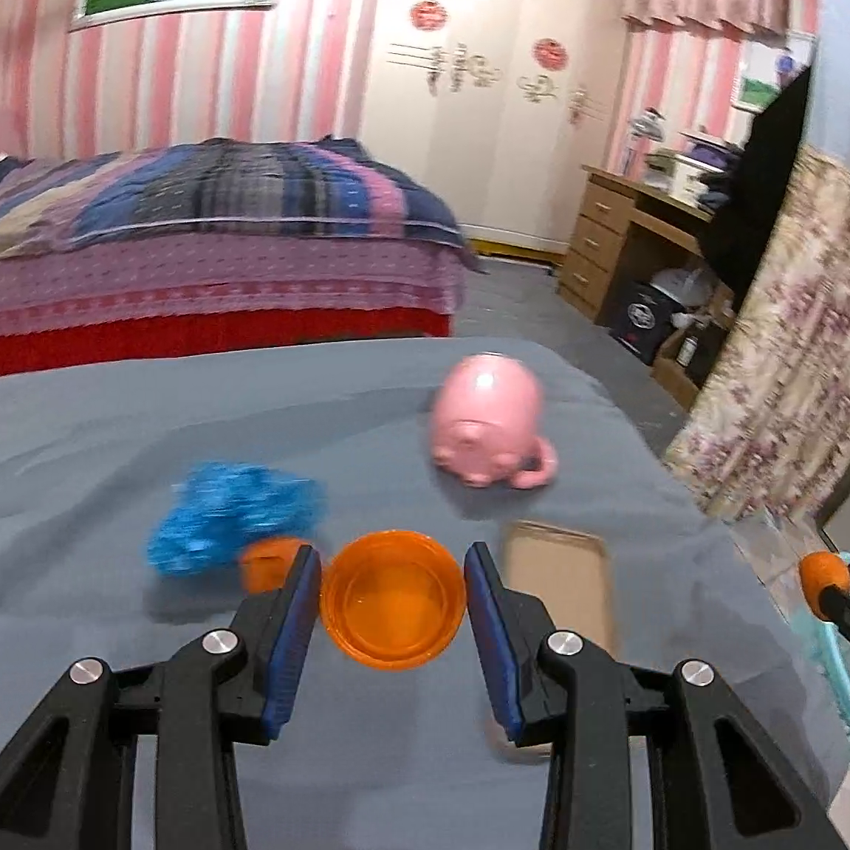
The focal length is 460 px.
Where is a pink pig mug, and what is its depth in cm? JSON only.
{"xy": [487, 434], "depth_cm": 29.0}
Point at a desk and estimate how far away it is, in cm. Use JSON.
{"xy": [635, 227], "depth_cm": 167.9}
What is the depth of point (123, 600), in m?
0.212
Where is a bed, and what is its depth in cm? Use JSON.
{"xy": [155, 272], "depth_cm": 95.1}
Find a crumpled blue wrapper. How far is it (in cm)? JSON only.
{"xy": [232, 519], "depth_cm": 22.8}
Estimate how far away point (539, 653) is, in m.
0.072
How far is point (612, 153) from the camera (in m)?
2.222
